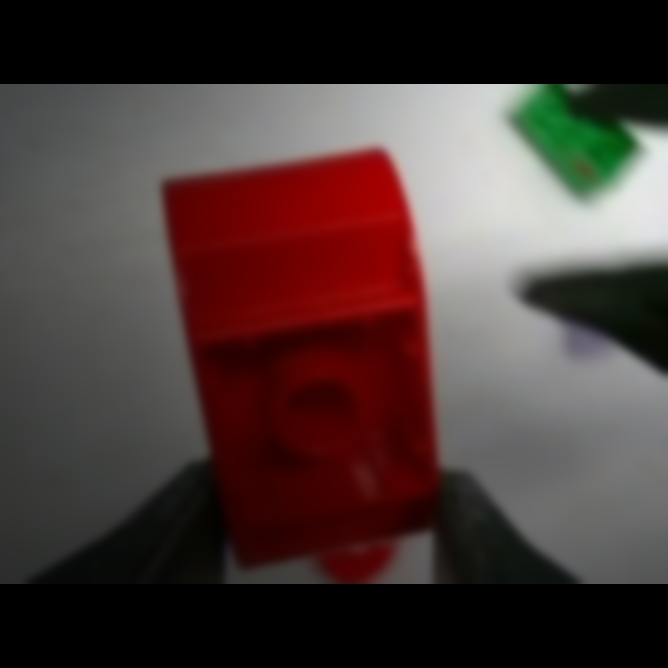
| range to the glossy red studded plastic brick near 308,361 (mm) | 123 |
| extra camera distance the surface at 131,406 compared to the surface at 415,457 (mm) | 293 |
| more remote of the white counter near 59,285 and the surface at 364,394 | white counter near 59,285 |
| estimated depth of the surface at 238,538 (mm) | 131 |
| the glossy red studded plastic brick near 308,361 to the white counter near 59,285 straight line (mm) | 320 |
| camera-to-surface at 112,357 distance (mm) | 424 |
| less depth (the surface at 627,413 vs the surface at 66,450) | surface at 66,450 |
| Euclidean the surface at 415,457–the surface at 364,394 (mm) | 13 |
